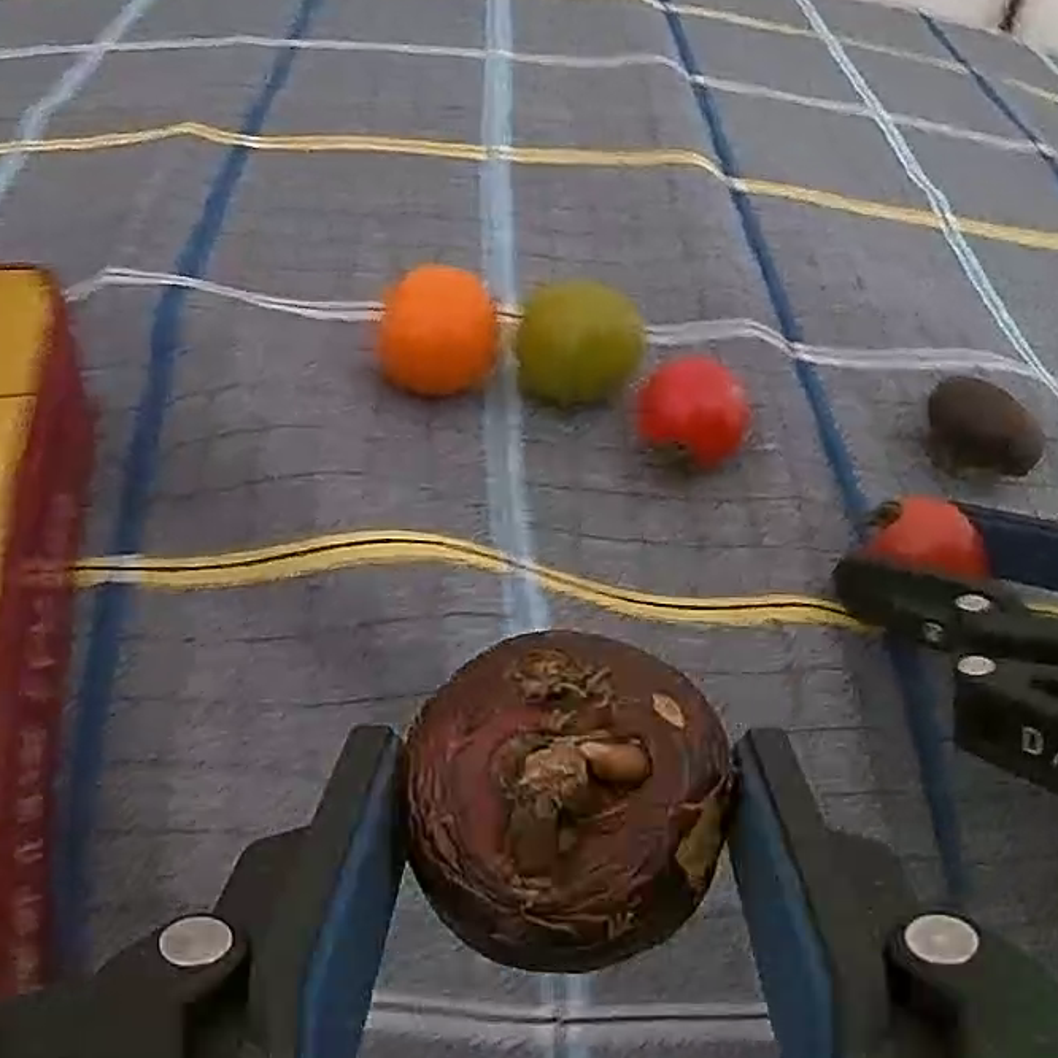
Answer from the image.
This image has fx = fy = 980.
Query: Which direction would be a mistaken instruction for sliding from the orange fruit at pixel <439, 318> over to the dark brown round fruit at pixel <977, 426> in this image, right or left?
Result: Left.
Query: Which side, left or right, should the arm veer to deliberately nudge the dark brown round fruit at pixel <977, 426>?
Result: Right.
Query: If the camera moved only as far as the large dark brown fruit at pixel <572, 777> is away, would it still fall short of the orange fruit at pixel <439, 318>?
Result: Yes.
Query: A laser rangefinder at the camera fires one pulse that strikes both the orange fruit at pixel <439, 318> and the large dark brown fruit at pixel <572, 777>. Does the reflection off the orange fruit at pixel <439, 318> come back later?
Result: Yes.
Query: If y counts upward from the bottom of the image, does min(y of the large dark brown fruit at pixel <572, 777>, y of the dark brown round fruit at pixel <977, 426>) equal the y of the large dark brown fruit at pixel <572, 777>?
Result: Yes.
